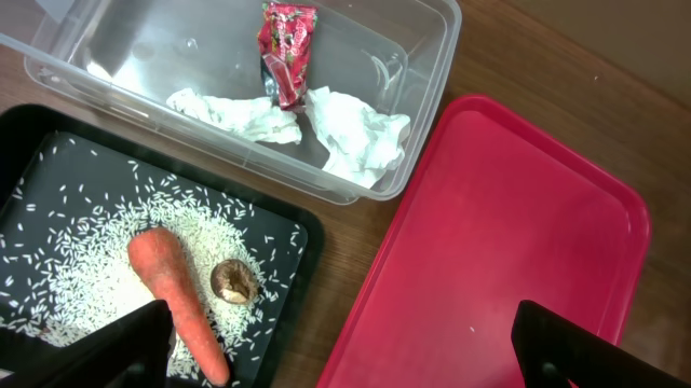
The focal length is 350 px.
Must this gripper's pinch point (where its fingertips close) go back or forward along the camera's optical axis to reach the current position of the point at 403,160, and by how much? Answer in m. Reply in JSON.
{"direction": "forward", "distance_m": 0.172}

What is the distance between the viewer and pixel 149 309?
0.280 feet

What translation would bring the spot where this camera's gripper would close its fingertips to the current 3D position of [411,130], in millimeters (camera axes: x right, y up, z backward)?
(53, 84, -182)

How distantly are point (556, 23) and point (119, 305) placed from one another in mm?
583

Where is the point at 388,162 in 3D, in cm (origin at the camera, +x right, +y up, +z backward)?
(3.2, 2.5, -26.6)

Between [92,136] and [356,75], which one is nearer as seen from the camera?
[92,136]

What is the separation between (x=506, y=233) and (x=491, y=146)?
0.101 m

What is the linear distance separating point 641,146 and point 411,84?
1.122 ft

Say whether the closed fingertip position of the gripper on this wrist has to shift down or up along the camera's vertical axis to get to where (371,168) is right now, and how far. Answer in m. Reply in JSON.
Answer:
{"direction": "up", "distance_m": 0.055}

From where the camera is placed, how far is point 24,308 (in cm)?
28.3

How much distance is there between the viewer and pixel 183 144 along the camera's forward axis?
0.325 metres

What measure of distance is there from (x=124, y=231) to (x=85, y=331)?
8.7 centimetres

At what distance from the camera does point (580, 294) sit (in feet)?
1.329

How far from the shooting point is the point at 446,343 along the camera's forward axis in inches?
14.23

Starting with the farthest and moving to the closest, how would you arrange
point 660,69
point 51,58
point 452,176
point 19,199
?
point 660,69, point 452,176, point 19,199, point 51,58

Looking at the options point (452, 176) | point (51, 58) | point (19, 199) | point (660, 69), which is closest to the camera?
point (51, 58)

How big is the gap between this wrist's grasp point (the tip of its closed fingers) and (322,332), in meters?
0.261

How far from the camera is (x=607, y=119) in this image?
1.464ft

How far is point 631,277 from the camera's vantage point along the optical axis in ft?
1.353

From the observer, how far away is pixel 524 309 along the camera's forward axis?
0.090m

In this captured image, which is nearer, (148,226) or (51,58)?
(51,58)

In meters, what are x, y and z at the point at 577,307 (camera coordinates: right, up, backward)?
(0.268, -0.131, -0.402)

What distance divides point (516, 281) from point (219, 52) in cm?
39.6

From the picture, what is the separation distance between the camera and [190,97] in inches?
12.06

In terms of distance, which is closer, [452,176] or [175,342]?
[175,342]

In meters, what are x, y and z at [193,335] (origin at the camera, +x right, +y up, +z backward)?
(-0.126, -0.117, -0.288)

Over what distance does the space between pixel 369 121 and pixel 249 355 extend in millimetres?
236
